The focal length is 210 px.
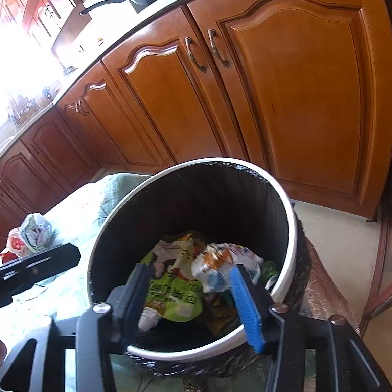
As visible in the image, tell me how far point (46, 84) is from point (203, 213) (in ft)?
6.280

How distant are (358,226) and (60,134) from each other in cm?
175.3

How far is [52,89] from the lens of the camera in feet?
4.284

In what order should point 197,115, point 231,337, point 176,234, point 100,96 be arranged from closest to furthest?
point 231,337, point 176,234, point 197,115, point 100,96

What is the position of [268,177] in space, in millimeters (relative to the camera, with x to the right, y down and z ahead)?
(61, -16, 167)

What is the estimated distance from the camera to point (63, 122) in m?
1.216

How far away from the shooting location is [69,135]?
4.196 feet

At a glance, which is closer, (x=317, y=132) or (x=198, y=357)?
(x=198, y=357)

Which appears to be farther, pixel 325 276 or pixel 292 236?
pixel 325 276

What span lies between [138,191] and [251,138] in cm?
44.2

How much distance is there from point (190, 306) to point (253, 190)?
0.130m

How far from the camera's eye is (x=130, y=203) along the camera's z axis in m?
0.233

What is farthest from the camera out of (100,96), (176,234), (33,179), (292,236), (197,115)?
(33,179)

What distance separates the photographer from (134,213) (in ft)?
0.775

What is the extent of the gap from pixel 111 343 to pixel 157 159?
96.2 centimetres

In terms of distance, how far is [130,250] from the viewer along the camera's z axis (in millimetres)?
226

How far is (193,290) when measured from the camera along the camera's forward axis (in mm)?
200

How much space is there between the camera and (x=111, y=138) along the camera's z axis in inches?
42.16

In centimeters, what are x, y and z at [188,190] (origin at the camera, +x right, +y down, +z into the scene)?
(-0.8, -0.7, 24.2)

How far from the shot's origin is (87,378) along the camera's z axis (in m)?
0.035

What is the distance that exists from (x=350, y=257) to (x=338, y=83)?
47.9cm

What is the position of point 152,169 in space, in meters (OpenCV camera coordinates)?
(-0.237, -0.142, 1.100)

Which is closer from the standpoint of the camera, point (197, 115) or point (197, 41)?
point (197, 41)
